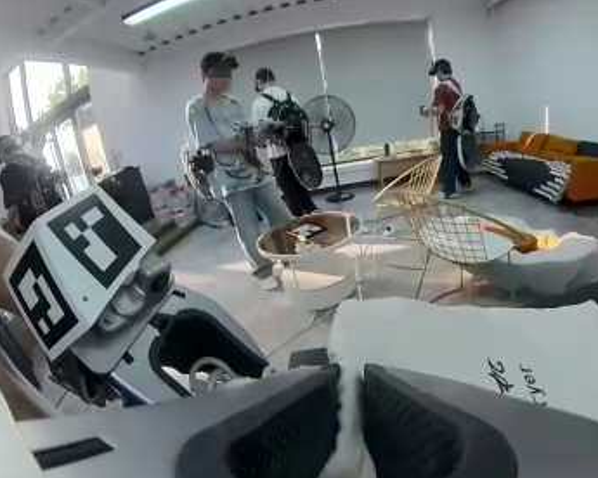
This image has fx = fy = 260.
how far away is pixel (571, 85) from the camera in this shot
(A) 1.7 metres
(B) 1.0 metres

(A)

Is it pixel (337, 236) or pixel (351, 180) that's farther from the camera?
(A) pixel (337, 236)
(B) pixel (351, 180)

(B)

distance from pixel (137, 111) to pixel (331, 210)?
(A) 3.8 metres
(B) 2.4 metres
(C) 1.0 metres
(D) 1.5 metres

(A)

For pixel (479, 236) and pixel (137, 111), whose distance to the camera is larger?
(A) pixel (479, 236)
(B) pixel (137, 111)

(B)

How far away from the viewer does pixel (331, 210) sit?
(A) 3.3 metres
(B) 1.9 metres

(A)

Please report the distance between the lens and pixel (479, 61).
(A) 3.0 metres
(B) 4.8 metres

(A)

